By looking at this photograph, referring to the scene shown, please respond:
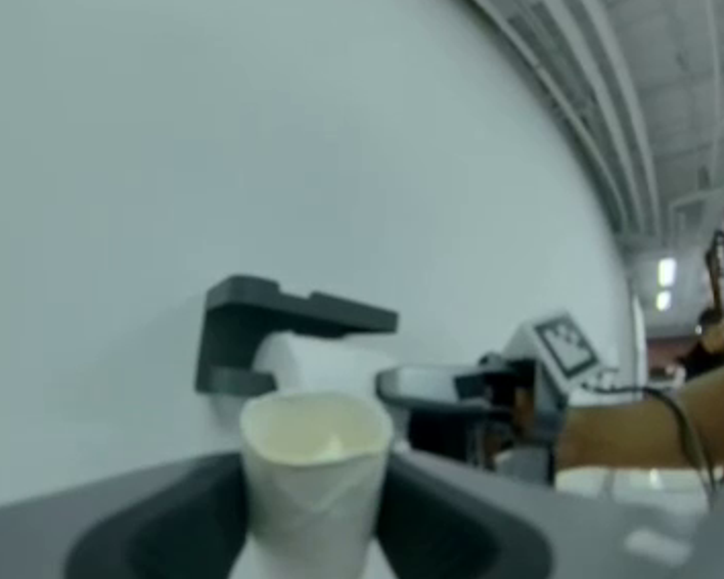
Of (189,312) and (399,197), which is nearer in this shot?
(189,312)

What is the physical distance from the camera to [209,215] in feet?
0.923

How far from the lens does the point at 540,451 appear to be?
0.720ft

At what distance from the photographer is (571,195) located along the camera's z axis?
145.9 centimetres

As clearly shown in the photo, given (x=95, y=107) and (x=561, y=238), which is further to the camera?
(x=561, y=238)

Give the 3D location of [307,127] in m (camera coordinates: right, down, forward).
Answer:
(-0.067, -0.217, 0.383)

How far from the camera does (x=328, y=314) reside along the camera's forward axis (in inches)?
9.60

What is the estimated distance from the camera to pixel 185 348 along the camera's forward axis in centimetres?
24.8

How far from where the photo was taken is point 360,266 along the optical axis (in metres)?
0.403

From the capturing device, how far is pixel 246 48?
34.0 centimetres

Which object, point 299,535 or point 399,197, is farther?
point 399,197

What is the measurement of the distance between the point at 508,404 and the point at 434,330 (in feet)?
0.810

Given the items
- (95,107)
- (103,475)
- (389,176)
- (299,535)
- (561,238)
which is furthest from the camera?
(561,238)

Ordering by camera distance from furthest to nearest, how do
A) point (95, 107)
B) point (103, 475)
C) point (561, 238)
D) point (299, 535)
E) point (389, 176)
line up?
point (561, 238) → point (389, 176) → point (95, 107) → point (103, 475) → point (299, 535)

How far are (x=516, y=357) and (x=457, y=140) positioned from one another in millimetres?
570

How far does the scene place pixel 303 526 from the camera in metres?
0.073

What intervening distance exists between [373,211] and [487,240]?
342 mm

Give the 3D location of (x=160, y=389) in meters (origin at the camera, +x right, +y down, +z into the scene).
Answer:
(-0.175, 0.089, 0.227)

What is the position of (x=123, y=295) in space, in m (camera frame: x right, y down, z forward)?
(-0.204, 0.004, 0.218)

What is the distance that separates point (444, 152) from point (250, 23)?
1.399 ft

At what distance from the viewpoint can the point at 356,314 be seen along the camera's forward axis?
263 mm

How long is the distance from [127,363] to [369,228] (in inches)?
13.05

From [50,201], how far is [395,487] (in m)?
0.325
